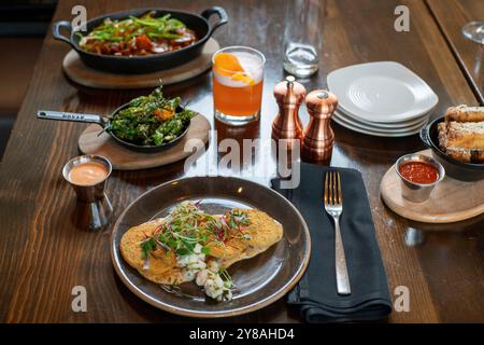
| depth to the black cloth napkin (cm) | 115.6 |
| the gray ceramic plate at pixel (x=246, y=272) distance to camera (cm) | 112.8 |
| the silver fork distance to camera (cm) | 121.3 |
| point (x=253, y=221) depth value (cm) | 116.7 |
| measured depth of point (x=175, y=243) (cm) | 111.6 |
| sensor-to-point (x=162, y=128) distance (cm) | 130.5 |
